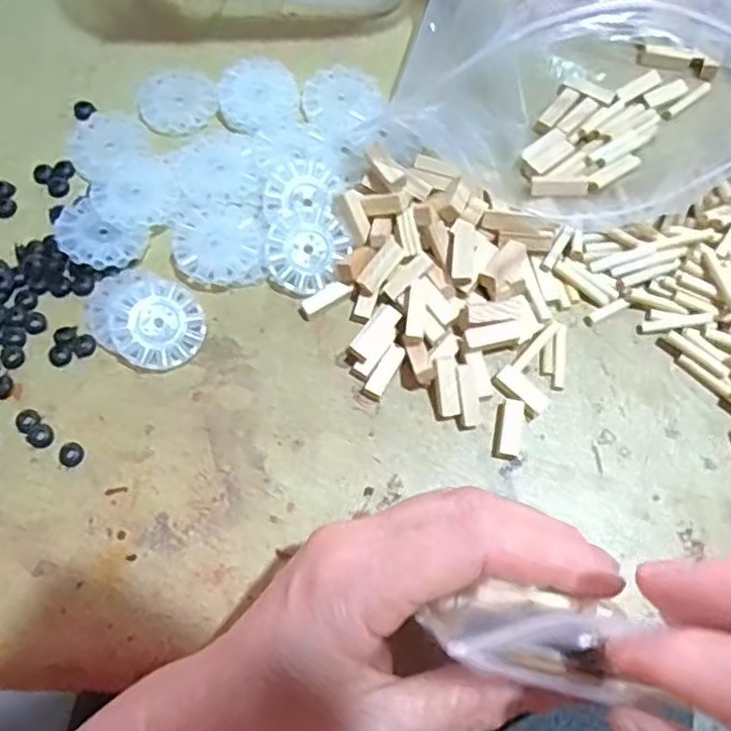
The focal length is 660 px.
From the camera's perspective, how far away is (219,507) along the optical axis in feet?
0.895

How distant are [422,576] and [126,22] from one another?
345 mm

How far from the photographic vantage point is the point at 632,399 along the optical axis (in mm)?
293

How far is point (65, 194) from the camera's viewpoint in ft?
1.057

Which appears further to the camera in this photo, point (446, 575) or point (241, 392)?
point (241, 392)

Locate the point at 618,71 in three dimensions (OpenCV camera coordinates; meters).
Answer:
(0.135, -0.157, 0.349)

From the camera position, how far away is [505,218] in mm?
306

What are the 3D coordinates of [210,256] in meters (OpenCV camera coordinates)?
(-0.071, -0.050, 0.300)

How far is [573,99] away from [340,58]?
124 millimetres

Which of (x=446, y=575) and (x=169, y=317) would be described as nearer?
(x=446, y=575)

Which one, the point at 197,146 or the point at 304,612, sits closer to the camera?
the point at 304,612

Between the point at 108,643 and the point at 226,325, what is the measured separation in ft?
0.454

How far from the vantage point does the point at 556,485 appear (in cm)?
27.9

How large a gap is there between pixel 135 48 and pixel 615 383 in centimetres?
30.7

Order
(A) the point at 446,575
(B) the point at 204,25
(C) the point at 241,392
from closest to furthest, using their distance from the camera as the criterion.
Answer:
(A) the point at 446,575, (C) the point at 241,392, (B) the point at 204,25

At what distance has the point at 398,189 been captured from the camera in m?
0.302

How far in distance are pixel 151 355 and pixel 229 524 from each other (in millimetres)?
81

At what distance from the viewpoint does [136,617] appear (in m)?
0.254

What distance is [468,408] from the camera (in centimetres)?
28.0

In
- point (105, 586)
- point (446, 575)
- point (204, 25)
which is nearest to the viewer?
point (446, 575)

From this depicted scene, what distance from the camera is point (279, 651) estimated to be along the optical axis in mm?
187

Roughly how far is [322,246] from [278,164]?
0.049m

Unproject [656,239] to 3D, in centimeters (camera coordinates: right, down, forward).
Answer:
(13.7, -5.9, 30.7)
